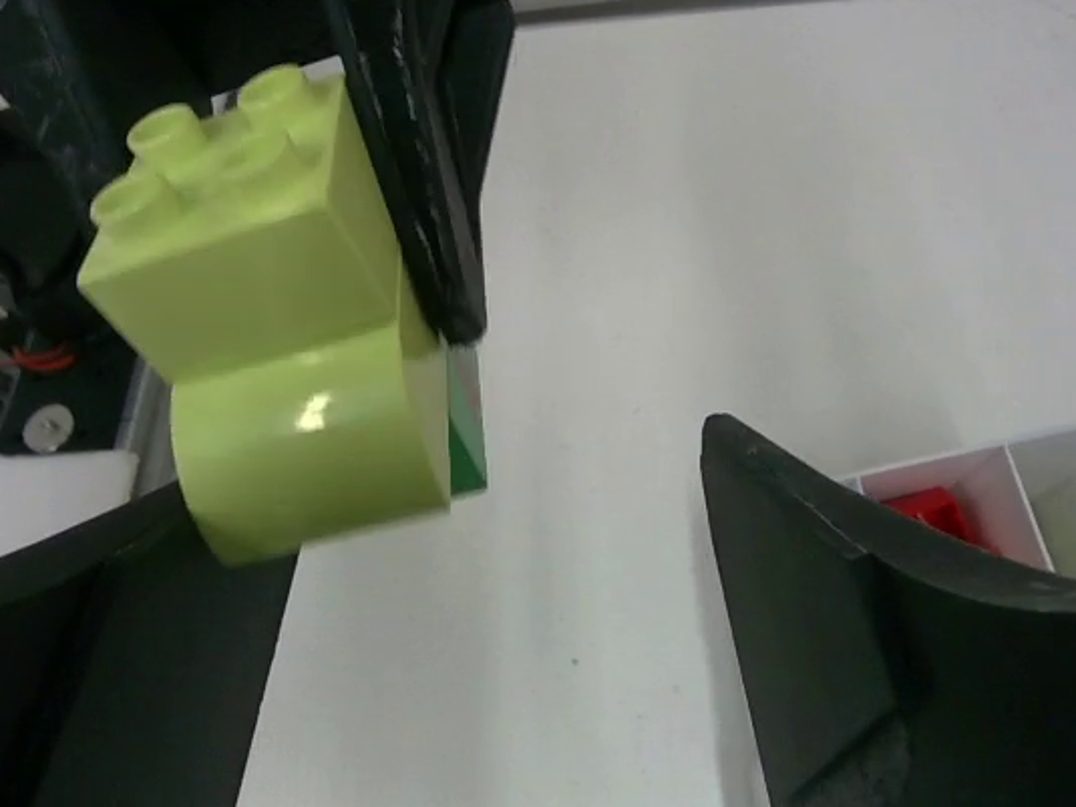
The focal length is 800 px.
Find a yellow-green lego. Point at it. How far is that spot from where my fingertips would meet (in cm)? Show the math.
Where the fingertips would meet: at (507, 436), depth ≈ 14.9 cm
Yellow-green lego: at (242, 262), depth ≈ 9.0 cm
Forward = object depth − fingertip depth = 9.0 − 14.9 = -5.9 cm
Right of the fingertips ≈ -2.8 cm
Down from the fingertips ≈ -2.7 cm
Straight-line distance = √(forward² + right² + down²) = √((-5.9)² + (-2.8)² + (-2.7)²) = 7.1 cm
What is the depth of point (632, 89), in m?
0.568
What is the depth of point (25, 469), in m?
0.459
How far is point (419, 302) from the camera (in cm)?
11.1
